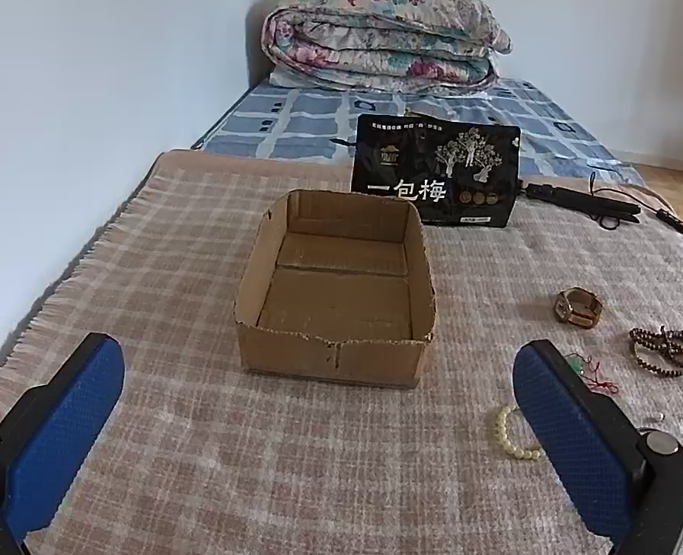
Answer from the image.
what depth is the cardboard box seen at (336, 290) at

The distance from the camera to the cardboard box seen at (336, 290) comes out to 52.5 cm.

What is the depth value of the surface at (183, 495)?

The distance from the camera to the surface at (183, 495) is 31.8 cm.

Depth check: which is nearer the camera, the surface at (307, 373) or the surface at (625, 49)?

Of the surface at (307, 373) and the surface at (625, 49), the shallower in depth is the surface at (307, 373).

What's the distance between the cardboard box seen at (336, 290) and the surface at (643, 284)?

The straight-line distance between the cardboard box seen at (336, 290) and the surface at (643, 284) is 42.5 cm.

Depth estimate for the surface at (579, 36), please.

Looking through the camera, the surface at (579, 36) is about 159.3 cm away.

